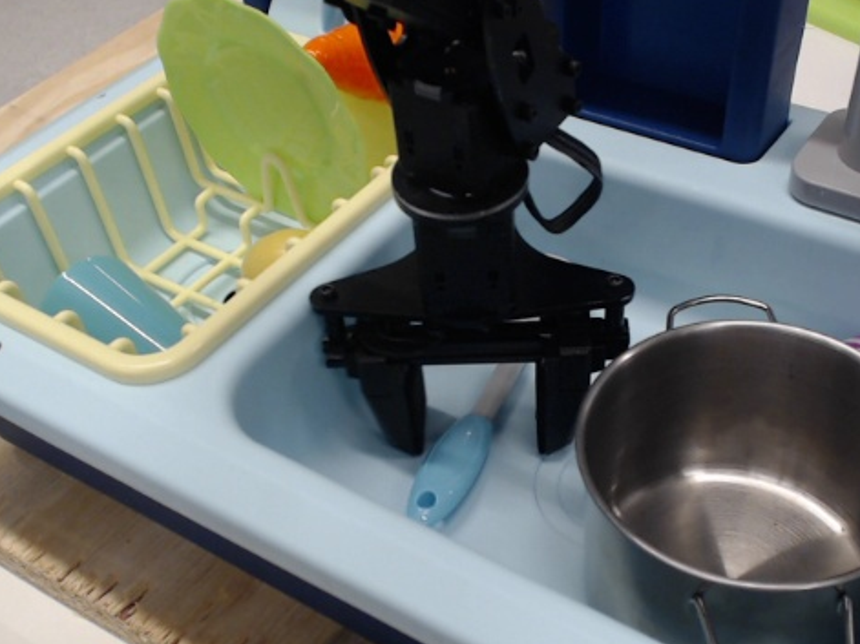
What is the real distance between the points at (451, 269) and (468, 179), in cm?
3.5
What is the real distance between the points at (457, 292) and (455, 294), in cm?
0.1
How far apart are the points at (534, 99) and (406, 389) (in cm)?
11.4
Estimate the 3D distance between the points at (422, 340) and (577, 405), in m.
0.056
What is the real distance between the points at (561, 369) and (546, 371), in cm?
0.5
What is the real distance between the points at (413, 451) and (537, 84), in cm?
14.5
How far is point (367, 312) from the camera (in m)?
0.350
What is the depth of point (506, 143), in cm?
30.6
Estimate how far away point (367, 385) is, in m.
0.364
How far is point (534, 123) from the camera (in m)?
0.302
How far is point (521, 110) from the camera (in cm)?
29.4
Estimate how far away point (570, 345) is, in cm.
35.6
